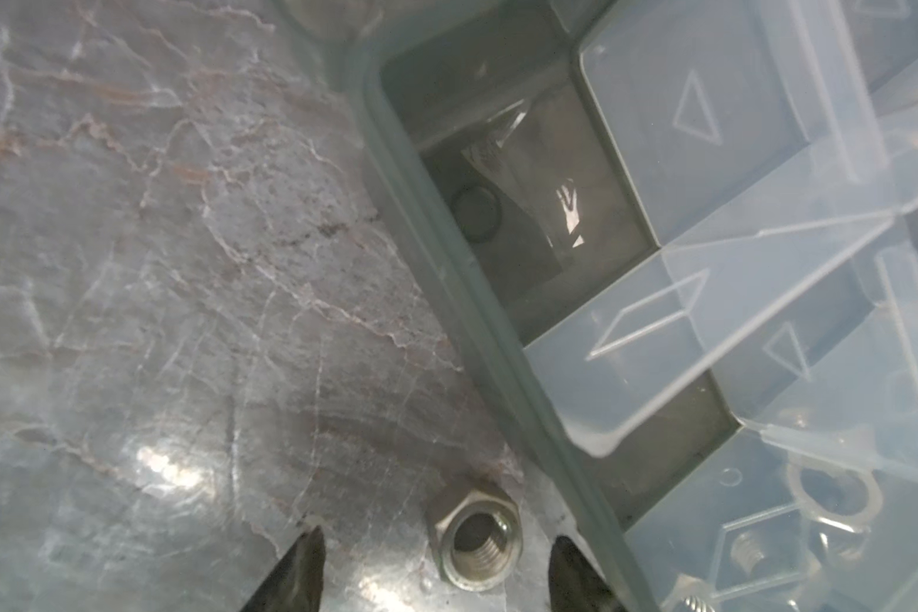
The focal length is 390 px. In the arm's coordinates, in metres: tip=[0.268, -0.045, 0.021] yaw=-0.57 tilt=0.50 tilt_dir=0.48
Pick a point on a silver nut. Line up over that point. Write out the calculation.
Silver nut: at (472, 512)
Spot straight below the gripper: (416, 520)
Error right in the image ≈ 0.014 m
Error up in the image ≈ 0.004 m
Image right, in the arm's axes = (cos(yaw), sin(yaw)) = (cos(-0.57), sin(-0.57)) = (0.842, -0.540)
Image up, in the arm's axes = (-sin(yaw), cos(yaw)) = (0.540, 0.842)
Move = error right × image right + error up × image up = 0.014 × (0.842, -0.540) + 0.004 × (0.540, 0.842) = (0.014, -0.004) m
New position = tip + move = (0.268, -0.045) + (0.014, -0.004) = (0.282, -0.049) m
Length of the move = √(0.014² + (-0.004)²) = 0.015 m
Lined up already (within 0.02 m)? 0.015 < 0.02, so yes
